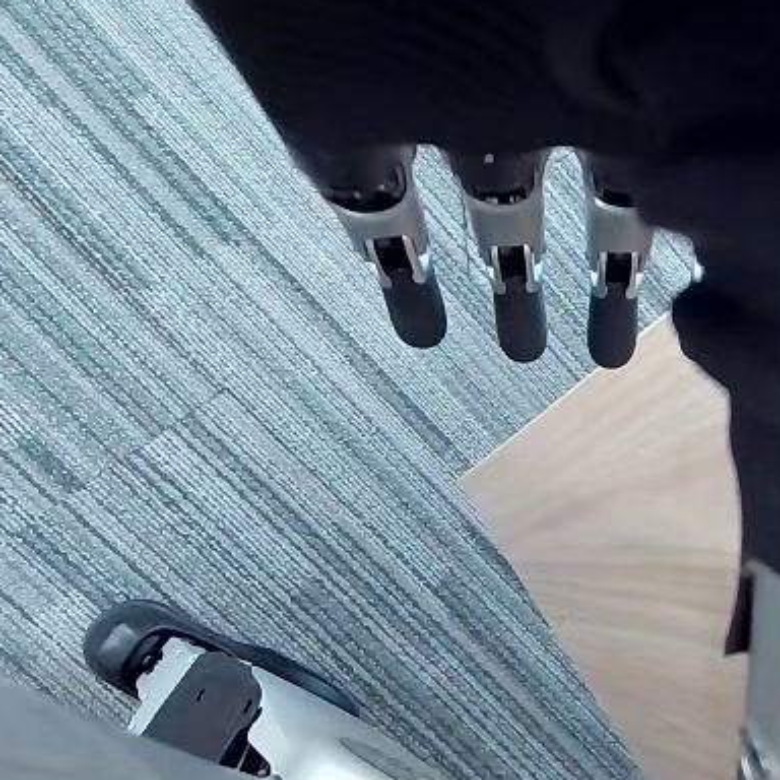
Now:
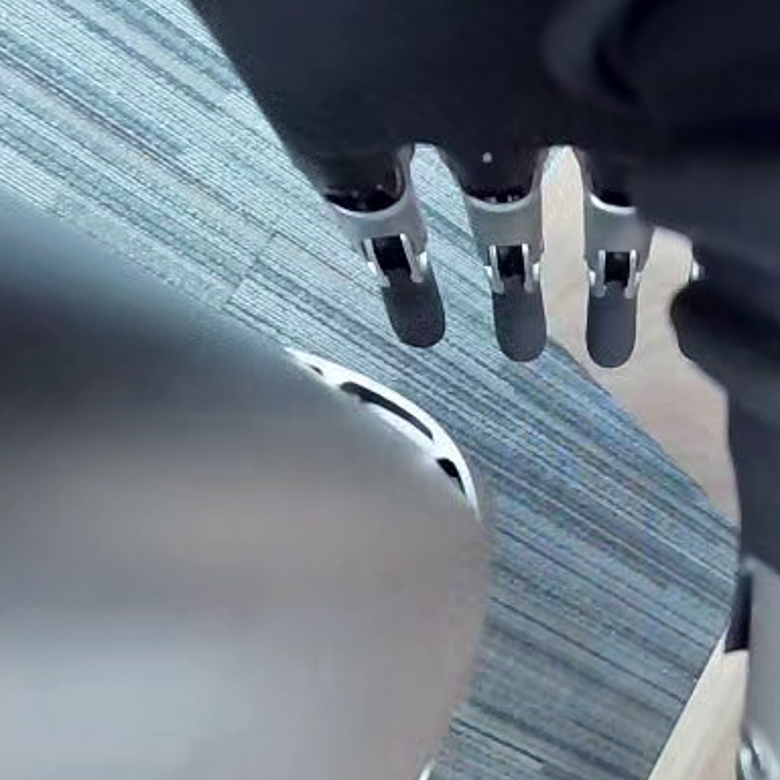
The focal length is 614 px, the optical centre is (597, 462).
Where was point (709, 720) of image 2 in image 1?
out of view
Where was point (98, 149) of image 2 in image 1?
[50, 264]
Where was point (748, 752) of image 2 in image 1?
on the gripper
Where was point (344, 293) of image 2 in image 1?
[279, 469]
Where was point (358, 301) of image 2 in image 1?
[293, 481]
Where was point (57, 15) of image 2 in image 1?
[64, 130]
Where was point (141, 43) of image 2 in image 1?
[146, 178]
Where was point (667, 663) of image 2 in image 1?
out of view
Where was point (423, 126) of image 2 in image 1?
on the gripper
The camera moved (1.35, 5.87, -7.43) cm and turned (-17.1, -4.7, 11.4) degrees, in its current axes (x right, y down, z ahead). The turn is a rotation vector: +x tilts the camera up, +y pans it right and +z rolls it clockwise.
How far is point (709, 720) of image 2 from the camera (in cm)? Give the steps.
Same point in image 1: out of view, so can't triangulate
Estimated depth ≈ 63.4 cm
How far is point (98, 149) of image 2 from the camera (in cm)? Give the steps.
Same point in image 1: (50, 264)
Lens distortion: small
Corrected for the turn = (50, 264) rotated by (17.1, 4.7, -11.4) degrees = (29, 181)
Disparity in x = 29 - 98 = -69 px
Pixels from centre = 29 - 597 = -568 px
Depth = (focal length × move right - pixels from centre × move ahead) / disparity = (614 × 1.35 - (-568) × (-7.43)) / (-69) = (828.9 - 4220.24) / (-69) = -3391.34 / (-69) = 49.1 cm
